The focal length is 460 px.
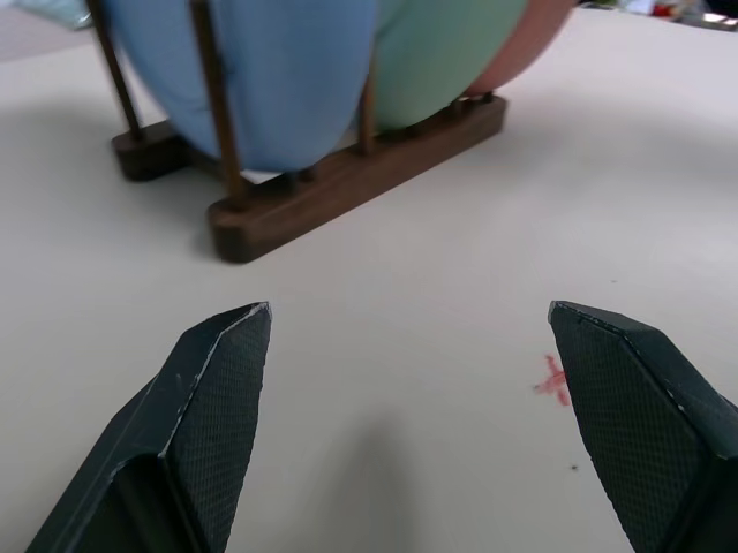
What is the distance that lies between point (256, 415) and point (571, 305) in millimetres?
69

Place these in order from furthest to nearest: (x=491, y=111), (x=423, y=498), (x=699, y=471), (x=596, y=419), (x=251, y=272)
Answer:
(x=491, y=111) > (x=251, y=272) > (x=423, y=498) > (x=596, y=419) > (x=699, y=471)

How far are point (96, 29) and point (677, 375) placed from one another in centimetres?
24.6

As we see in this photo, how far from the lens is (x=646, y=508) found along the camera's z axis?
68 mm

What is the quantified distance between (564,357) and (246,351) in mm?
67

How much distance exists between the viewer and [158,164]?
0.238 meters

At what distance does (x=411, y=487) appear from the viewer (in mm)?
119

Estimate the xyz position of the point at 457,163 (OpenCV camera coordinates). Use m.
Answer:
(0.051, -0.068, 0.266)

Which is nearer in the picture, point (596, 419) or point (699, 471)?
point (699, 471)

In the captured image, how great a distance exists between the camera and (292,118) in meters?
0.161

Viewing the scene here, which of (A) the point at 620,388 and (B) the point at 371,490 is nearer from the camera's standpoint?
(A) the point at 620,388

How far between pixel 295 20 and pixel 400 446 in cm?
12.8

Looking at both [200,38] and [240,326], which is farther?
[200,38]

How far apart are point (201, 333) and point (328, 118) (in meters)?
0.111

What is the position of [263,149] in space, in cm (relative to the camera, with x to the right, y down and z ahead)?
(-4.1, -5.0, 17.6)

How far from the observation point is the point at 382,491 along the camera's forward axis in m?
0.118

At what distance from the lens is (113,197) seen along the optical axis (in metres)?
0.224

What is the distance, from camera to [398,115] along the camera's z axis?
23.0 cm

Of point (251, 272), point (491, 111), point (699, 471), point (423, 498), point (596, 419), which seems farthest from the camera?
point (491, 111)

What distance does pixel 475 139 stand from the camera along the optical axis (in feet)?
0.926

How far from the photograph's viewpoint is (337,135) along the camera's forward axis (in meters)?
0.177

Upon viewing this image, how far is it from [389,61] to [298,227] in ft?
0.280

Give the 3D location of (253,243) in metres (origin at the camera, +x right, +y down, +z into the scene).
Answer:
(-0.048, -0.015, 0.190)
